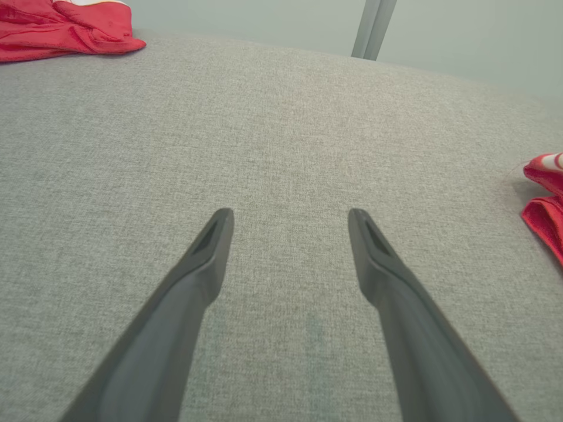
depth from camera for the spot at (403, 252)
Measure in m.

0.173

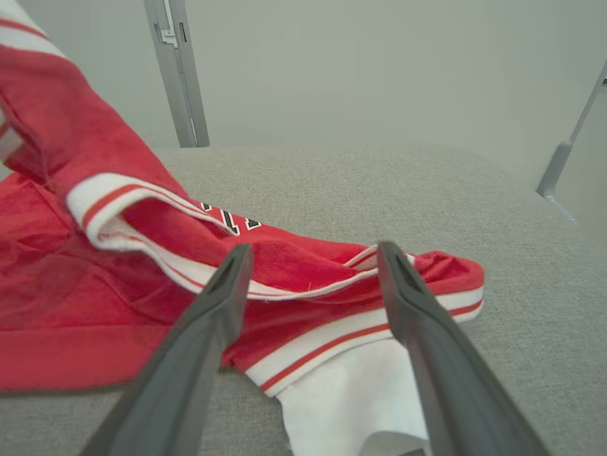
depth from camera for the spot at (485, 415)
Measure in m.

0.055

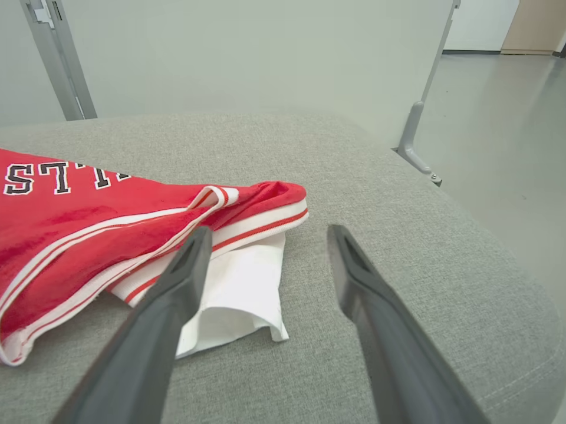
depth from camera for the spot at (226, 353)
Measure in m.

0.175

